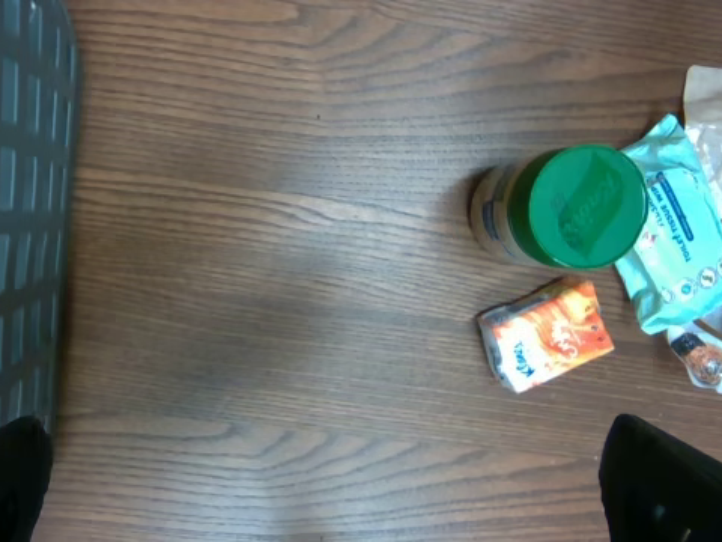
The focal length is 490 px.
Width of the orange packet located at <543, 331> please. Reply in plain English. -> The span of the orange packet located at <543, 331> from edge to edge is 53 mm.
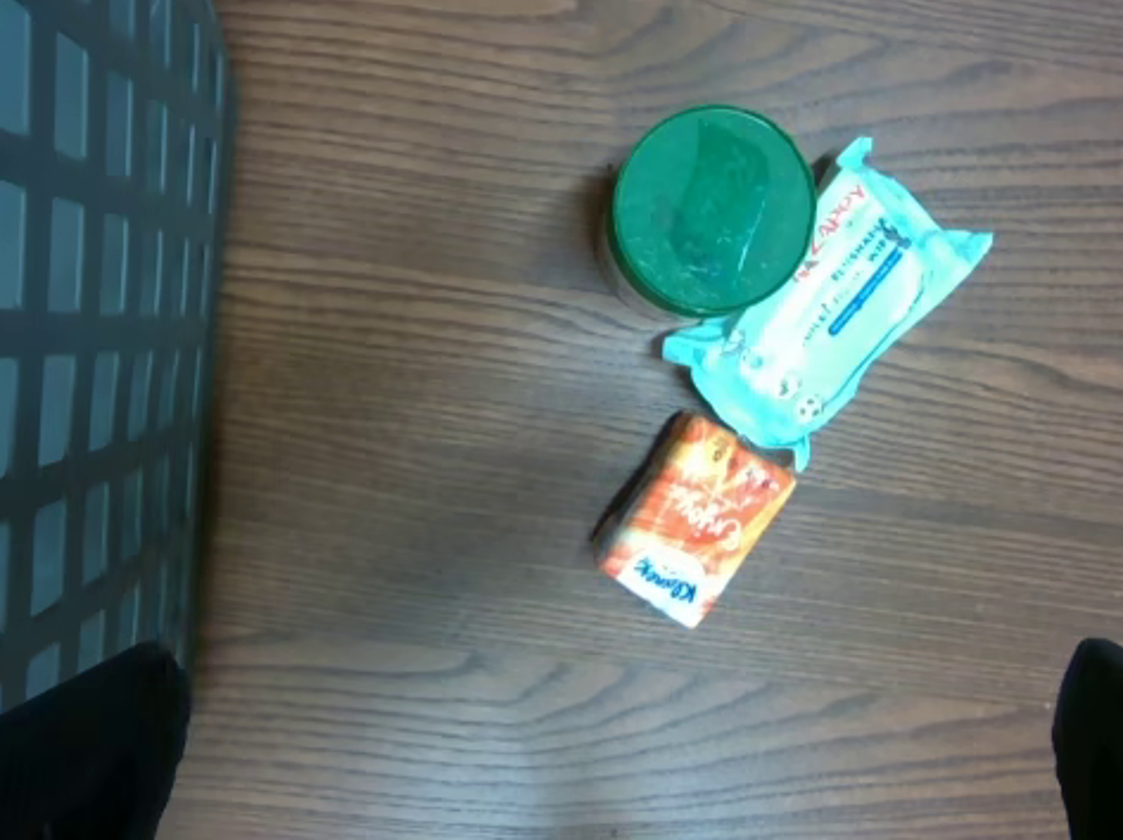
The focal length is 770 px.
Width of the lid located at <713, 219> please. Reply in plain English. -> The span of the lid located at <713, 219> from edge to edge is 63 mm.
